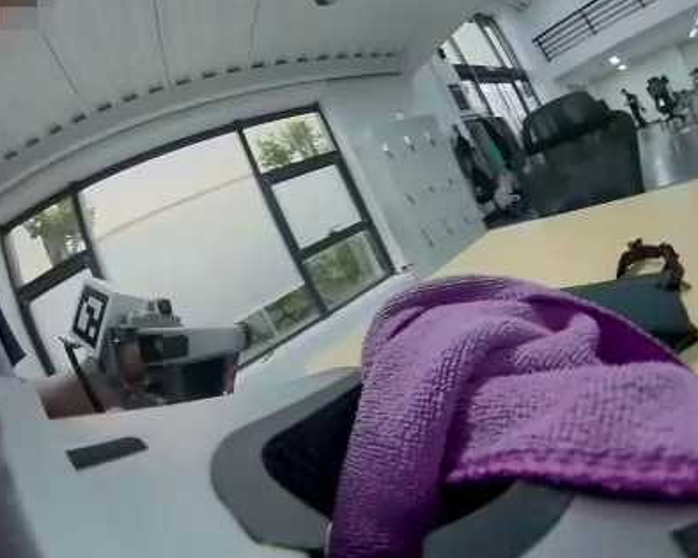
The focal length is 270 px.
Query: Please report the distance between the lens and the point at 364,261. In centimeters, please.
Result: 301
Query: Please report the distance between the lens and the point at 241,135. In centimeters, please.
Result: 249
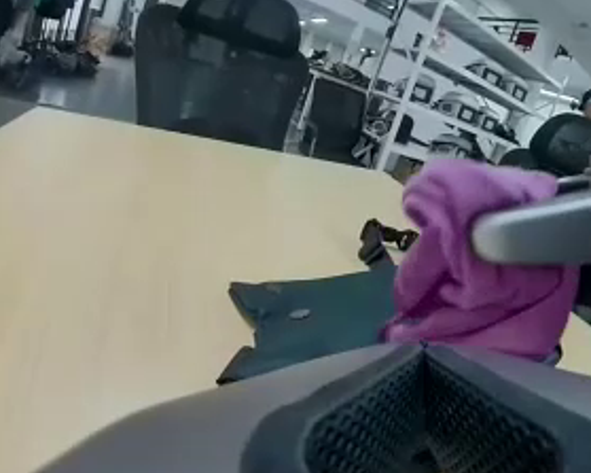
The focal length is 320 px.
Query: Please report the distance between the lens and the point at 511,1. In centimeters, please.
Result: 258
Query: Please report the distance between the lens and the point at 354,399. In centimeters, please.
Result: 8
